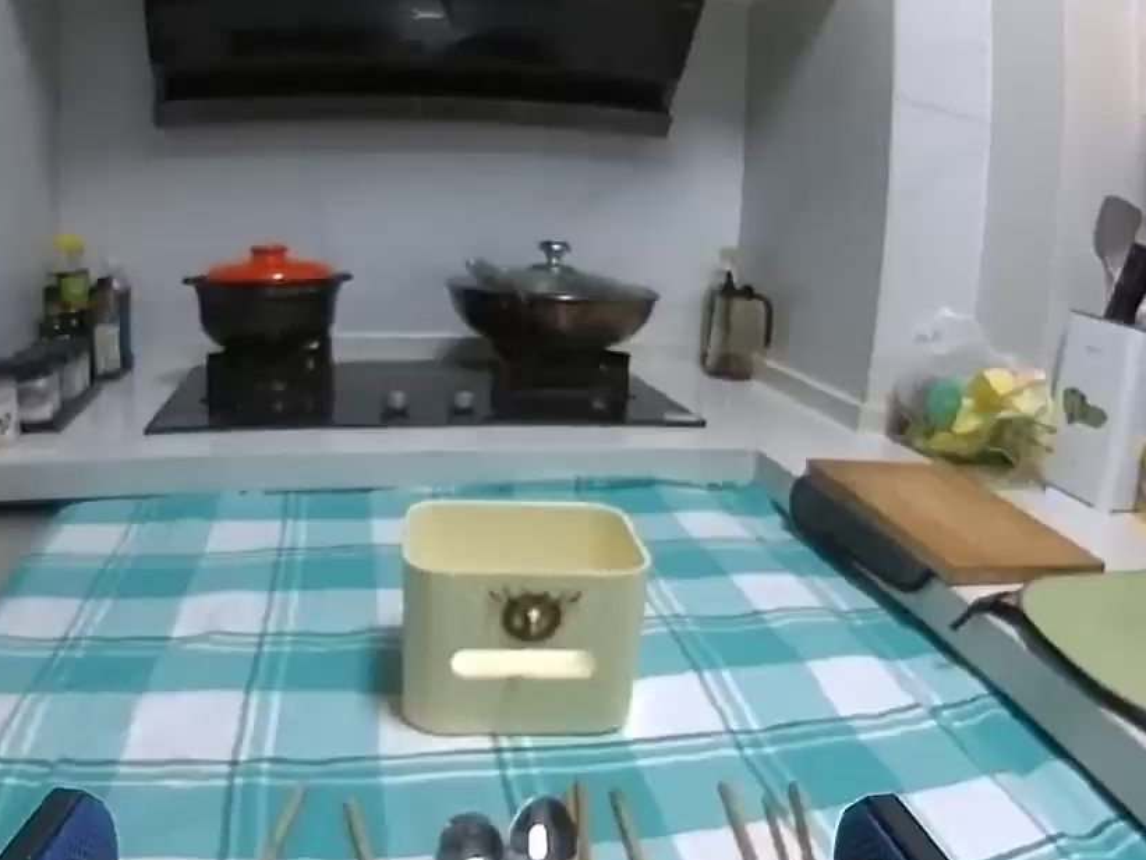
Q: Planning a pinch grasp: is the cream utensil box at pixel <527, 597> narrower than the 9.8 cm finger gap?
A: no
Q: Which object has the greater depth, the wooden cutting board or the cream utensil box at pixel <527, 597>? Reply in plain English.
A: The wooden cutting board.
